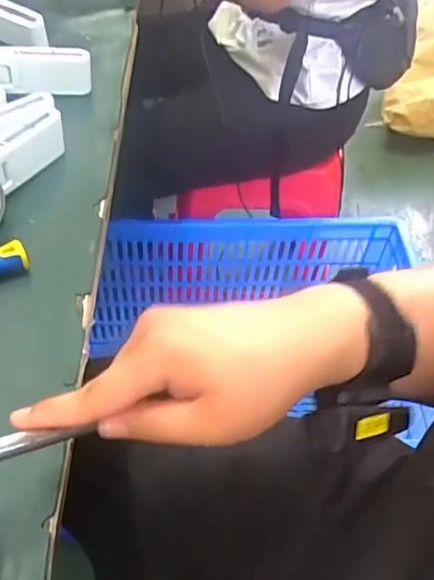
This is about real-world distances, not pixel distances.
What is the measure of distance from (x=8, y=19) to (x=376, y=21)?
523mm

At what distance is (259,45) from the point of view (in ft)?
3.06

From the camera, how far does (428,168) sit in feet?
6.47

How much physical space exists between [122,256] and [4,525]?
0.78 metres

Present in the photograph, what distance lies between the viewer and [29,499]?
31.9 centimetres

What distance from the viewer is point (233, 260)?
116.0cm

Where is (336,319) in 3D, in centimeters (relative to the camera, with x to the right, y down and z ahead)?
(6.5, 1.8, 31.6)

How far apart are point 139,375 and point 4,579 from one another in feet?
0.50

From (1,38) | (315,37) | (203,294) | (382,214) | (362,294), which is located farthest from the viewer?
(382,214)

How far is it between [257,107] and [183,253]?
31.1cm

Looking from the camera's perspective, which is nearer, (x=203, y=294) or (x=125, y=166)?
(x=125, y=166)

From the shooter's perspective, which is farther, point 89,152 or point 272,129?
point 272,129

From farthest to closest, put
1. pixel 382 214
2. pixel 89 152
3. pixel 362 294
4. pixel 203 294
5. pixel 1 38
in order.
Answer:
1. pixel 382 214
2. pixel 203 294
3. pixel 1 38
4. pixel 89 152
5. pixel 362 294

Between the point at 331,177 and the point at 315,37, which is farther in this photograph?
the point at 331,177

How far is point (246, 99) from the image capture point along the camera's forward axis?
2.963 feet

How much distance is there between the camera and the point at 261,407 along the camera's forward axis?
29.0 cm

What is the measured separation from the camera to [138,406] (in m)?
0.29

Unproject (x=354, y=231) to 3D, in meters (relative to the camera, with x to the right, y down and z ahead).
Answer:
(0.242, -0.096, 1.052)

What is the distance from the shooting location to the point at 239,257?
1154 millimetres

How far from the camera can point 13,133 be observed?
0.51 meters

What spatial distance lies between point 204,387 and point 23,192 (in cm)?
32.6

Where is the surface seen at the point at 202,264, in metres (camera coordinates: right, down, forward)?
(-0.034, -0.044, 1.135)

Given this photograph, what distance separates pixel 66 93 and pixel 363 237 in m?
0.63
